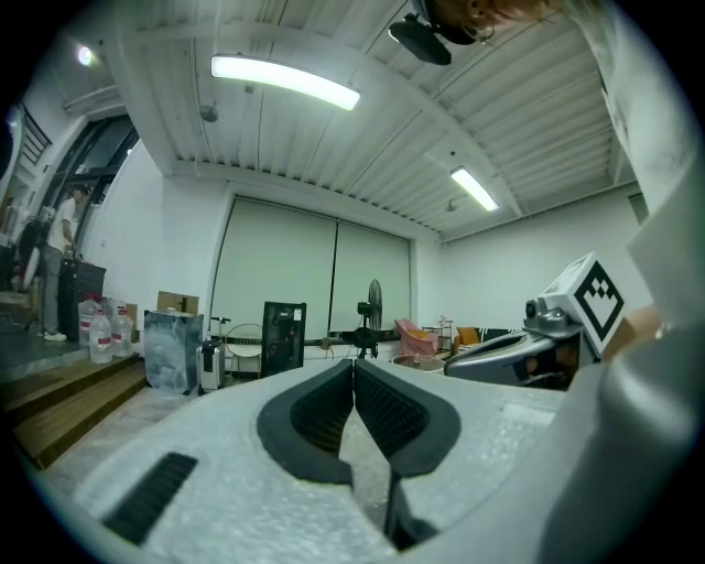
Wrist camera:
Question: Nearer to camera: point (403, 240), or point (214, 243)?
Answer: Point (214, 243) is in front.

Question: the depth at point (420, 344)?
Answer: It's about 7.8 feet away.

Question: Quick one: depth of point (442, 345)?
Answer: 10.8 feet or so.

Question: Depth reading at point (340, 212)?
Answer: Estimated at 9.0 feet.

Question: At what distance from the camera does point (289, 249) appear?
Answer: Estimated at 8.2 feet.

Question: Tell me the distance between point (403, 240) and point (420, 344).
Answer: It comes to 7.4 feet.

